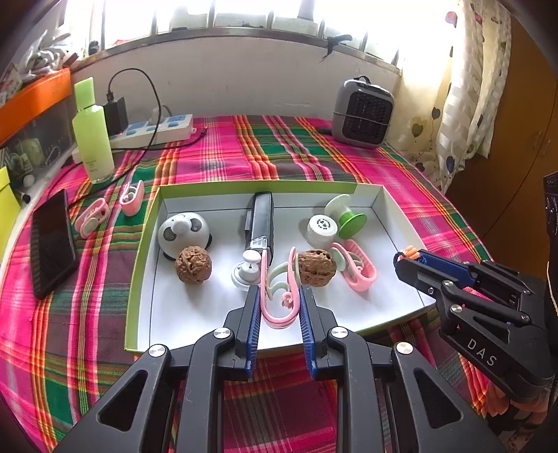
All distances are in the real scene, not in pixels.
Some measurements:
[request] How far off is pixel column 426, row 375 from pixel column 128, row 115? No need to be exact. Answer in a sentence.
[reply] Pixel column 128, row 115 and pixel column 426, row 375 sit about 25in from each other.
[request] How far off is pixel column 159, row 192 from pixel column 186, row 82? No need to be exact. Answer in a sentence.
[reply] Pixel column 186, row 82 and pixel column 159, row 192 sit about 16in from each other.
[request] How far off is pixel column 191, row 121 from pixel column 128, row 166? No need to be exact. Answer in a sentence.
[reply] Pixel column 128, row 166 and pixel column 191, row 121 sit about 6in from each other.
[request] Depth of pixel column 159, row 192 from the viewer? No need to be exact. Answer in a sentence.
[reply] The range from the camera to pixel column 159, row 192 is 7in.
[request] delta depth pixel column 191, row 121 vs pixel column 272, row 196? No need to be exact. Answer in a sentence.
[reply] The offset in depth of pixel column 191, row 121 relative to pixel column 272, row 196 is 5in.
